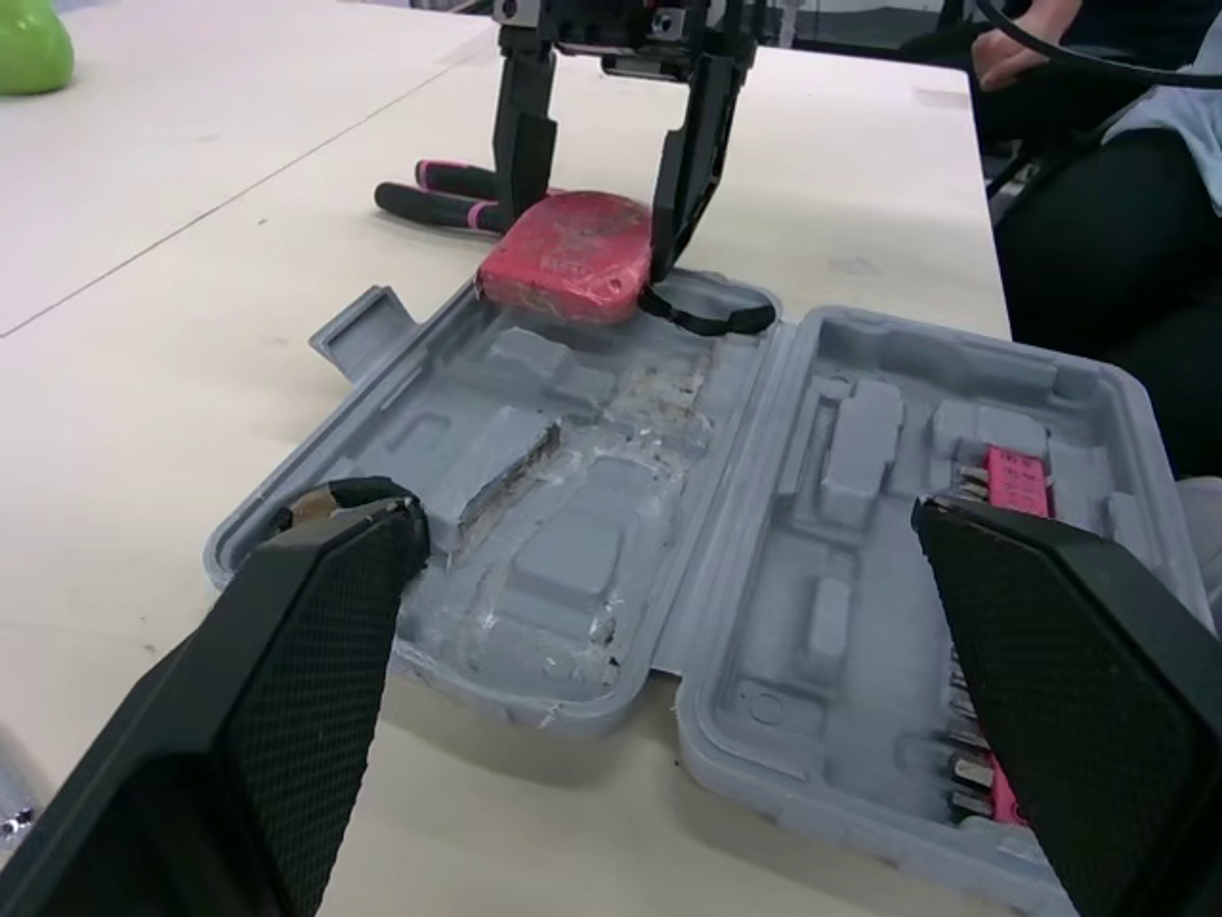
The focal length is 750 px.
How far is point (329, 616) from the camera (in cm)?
7.2
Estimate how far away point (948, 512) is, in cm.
9.5
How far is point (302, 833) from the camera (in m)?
0.07
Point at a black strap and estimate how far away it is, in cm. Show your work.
Location: (753, 319)
Endpoints: (641, 307), (772, 324)
Apparent size = sqrt((772 - 641)**2 + (324 - 307)**2) = 132 px
Real size ~ 5.0 cm
Distance = focal length * real size / apparent size = 750 * 5.0 / 132 = 28.4 cm
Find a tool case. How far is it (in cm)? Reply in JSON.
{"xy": [701, 526], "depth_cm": 21.7}
